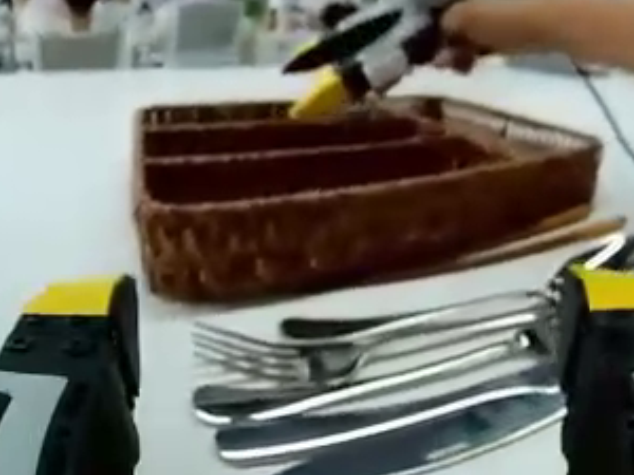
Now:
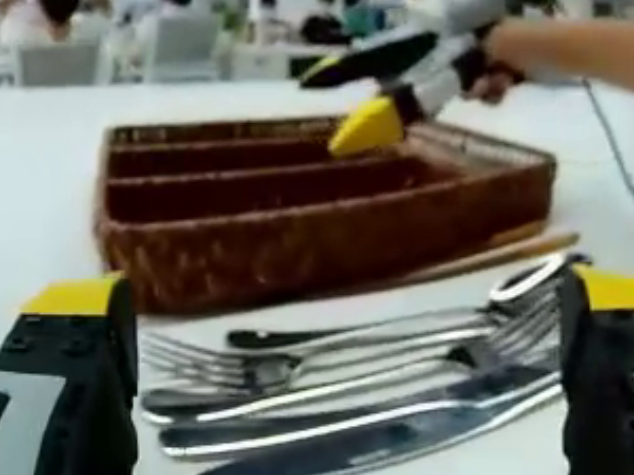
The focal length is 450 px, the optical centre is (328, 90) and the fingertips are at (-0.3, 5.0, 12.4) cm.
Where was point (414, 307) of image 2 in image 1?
[474, 291]
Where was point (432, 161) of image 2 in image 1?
[477, 143]
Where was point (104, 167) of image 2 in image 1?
[139, 147]
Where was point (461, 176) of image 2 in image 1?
[508, 158]
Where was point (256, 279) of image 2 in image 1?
[308, 263]
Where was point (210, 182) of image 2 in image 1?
[254, 162]
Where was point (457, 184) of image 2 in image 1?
[504, 166]
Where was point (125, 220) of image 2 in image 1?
[169, 201]
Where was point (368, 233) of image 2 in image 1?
[420, 214]
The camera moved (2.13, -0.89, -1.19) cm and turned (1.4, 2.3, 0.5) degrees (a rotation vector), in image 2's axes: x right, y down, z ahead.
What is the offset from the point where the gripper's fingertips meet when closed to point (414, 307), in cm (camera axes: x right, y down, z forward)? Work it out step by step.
In image 1: (474, 291)
Lens distortion: too large to triangulate
Depth by eye ≈ 22.1 cm
Right of the camera ≈ 4.7 cm
Down from the camera ≈ 11.9 cm
Offset = (right, down, depth) − fingertips = (4.7, 11.9, 22.1) − (-0.3, 5.0, 12.4) = (5.0, 6.9, 9.7) cm
Between the fingers? no
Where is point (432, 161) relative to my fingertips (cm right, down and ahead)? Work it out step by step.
In image 1: (477, 143)
Lens distortion: too large to triangulate
Depth by eye ≈ 35.9 cm
Right of the camera ≈ 8.5 cm
Down from the camera ≈ 5.9 cm
Offset = (right, down, depth) − fingertips = (8.5, 5.9, 35.9) − (-0.3, 5.0, 12.4) = (8.8, 0.9, 23.5) cm
Between the fingers? no
